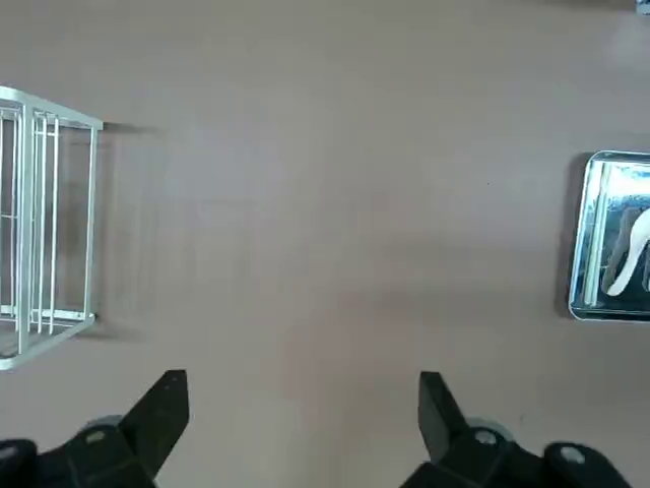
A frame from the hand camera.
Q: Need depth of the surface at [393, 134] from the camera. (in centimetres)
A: 60.1cm
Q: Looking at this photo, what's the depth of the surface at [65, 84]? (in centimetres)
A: 58.4cm
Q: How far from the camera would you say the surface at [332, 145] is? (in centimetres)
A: 60.1cm
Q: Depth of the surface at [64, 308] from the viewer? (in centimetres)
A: 61.9cm
